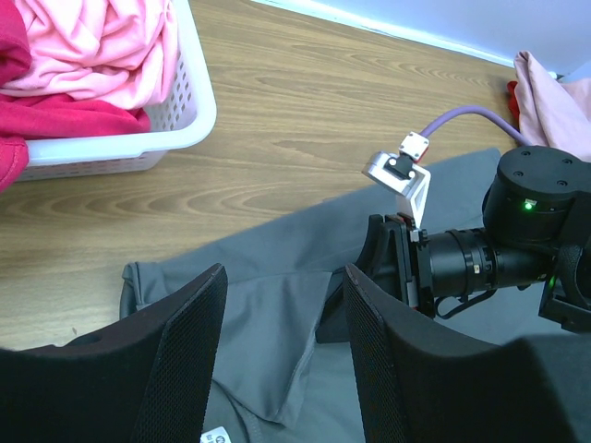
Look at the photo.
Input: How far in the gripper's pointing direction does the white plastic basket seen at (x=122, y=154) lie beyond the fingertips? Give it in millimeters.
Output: It's 107mm.
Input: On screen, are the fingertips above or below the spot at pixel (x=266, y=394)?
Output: The fingertips appear above the spot at pixel (x=266, y=394) in the picture.
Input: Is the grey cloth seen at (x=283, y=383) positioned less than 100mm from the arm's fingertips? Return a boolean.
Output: False
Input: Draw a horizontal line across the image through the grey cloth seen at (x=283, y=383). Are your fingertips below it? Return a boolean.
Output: False.
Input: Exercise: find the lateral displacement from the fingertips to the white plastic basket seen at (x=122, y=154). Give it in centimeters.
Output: 11.0cm to the left, more or less.
